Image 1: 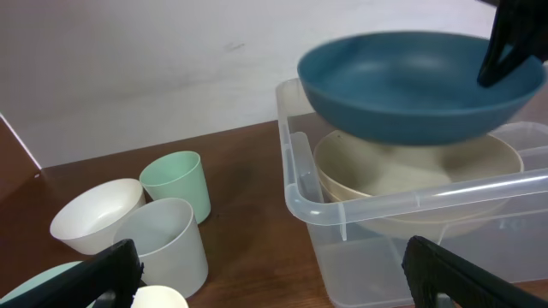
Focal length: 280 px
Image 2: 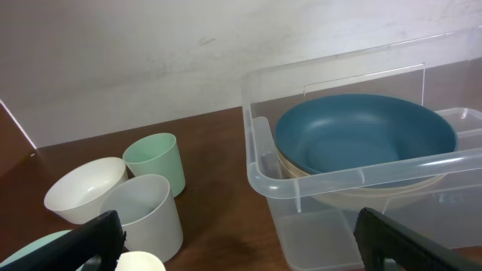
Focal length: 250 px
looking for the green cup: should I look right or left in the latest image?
left
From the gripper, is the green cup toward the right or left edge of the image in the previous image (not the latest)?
left
